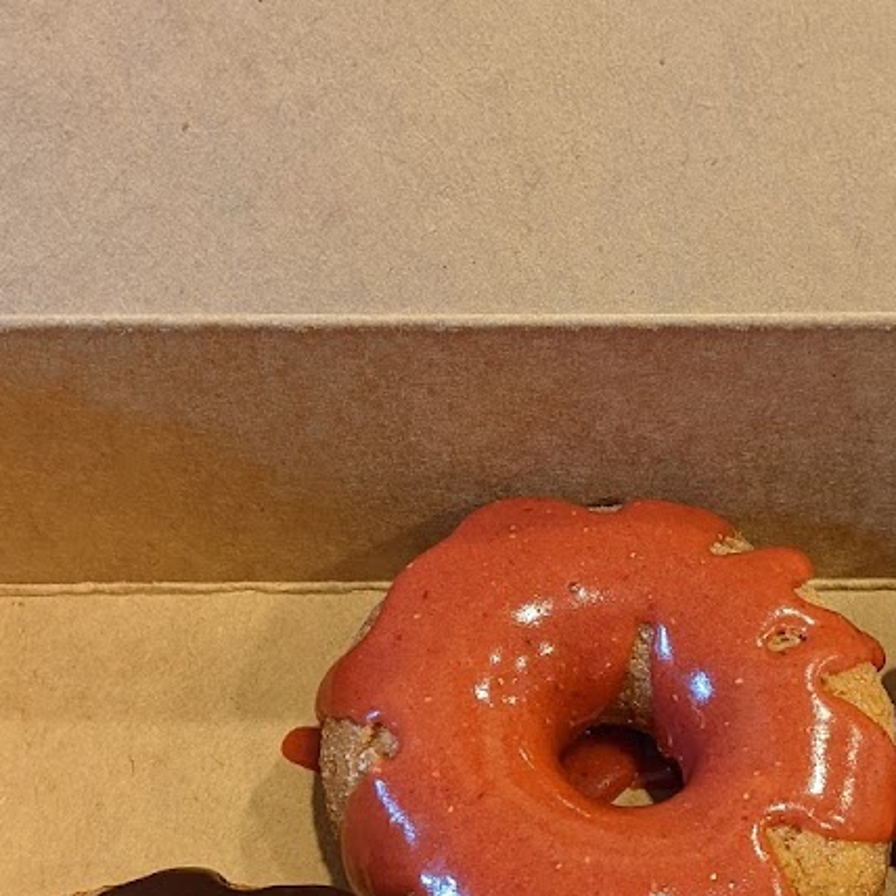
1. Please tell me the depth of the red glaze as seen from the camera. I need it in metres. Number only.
0.318
